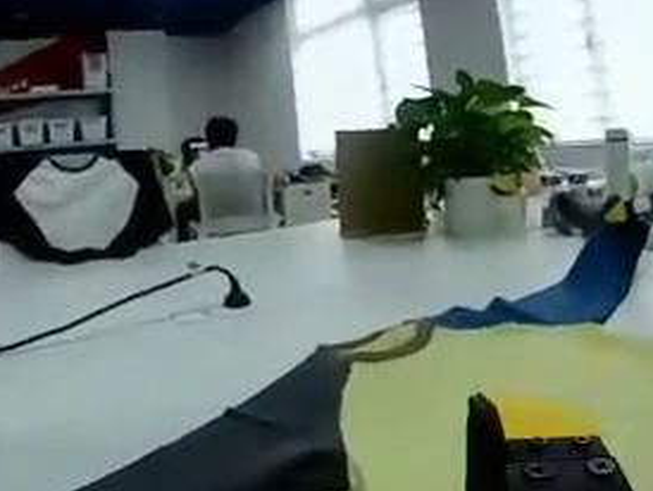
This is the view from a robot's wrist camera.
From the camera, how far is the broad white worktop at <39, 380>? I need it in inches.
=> 16.5 inches.
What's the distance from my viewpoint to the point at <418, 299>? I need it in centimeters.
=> 68.2 centimeters.
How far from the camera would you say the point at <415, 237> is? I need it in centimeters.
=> 114.7 centimeters.
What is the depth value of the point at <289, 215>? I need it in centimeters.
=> 357.6 centimeters.
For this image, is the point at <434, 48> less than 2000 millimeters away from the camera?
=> No.
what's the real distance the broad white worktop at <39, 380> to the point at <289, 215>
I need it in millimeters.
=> 3177 millimeters.
